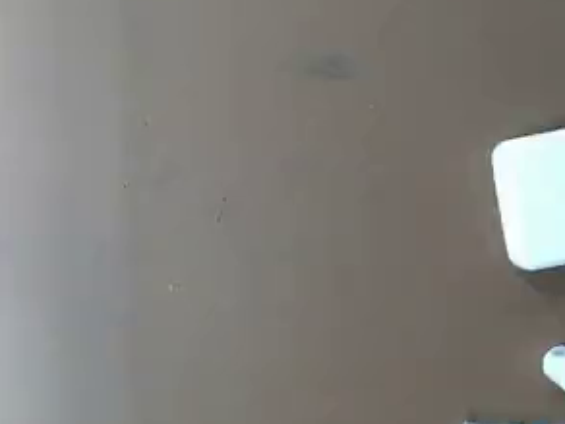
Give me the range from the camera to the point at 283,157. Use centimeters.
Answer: 64.1
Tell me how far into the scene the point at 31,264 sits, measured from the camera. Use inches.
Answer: 25.2
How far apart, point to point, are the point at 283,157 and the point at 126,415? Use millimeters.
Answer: 261
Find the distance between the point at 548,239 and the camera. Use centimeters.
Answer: 61.1
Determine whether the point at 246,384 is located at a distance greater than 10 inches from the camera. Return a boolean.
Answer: True
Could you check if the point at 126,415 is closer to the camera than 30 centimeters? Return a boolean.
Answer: False
